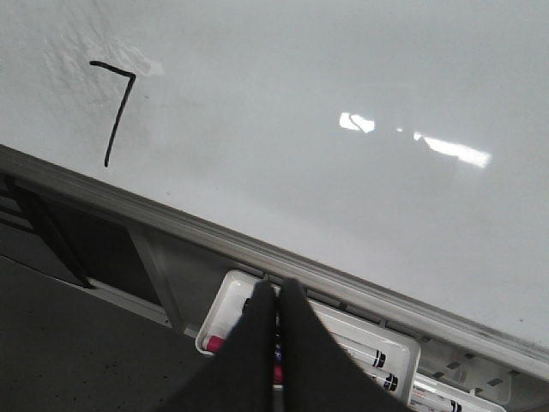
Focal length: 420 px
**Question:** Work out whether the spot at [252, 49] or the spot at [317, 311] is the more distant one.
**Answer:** The spot at [317, 311].

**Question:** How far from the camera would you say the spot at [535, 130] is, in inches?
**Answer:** 9.0 inches.

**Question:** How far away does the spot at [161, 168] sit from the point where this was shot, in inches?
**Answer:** 11.4 inches.

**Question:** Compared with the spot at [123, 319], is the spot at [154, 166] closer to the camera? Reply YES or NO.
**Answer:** YES.

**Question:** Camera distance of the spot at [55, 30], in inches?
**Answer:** 11.3 inches.

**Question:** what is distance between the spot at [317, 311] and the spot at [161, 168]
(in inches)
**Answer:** 8.5 inches.

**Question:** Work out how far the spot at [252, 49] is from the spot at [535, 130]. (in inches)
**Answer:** 6.5 inches.

